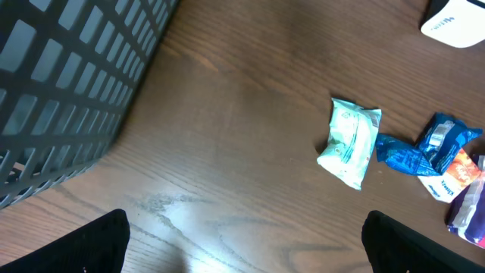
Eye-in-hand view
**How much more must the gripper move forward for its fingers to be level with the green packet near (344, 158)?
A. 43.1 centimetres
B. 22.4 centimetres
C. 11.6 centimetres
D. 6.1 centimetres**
B. 22.4 centimetres

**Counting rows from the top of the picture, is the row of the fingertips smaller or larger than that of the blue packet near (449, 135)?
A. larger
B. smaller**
A. larger

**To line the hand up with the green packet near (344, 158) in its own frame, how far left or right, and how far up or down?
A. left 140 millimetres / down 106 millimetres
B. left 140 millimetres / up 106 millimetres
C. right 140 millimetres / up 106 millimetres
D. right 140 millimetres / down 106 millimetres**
D. right 140 millimetres / down 106 millimetres

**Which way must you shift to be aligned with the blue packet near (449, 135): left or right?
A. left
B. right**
B. right

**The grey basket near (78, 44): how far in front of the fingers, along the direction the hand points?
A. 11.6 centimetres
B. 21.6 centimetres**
A. 11.6 centimetres

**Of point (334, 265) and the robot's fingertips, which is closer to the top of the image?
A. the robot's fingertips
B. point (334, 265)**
A. the robot's fingertips

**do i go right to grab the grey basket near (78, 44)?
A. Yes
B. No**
B. No

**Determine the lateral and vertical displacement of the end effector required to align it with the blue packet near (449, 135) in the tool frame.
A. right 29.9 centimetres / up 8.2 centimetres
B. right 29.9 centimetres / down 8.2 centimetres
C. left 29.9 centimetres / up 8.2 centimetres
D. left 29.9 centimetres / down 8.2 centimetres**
B. right 29.9 centimetres / down 8.2 centimetres

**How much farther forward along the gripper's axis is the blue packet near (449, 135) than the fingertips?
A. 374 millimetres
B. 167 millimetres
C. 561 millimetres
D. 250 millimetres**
D. 250 millimetres

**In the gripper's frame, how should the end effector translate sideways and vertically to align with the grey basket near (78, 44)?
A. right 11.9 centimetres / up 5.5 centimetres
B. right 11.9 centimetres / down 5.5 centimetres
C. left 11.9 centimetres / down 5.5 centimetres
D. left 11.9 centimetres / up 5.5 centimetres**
D. left 11.9 centimetres / up 5.5 centimetres

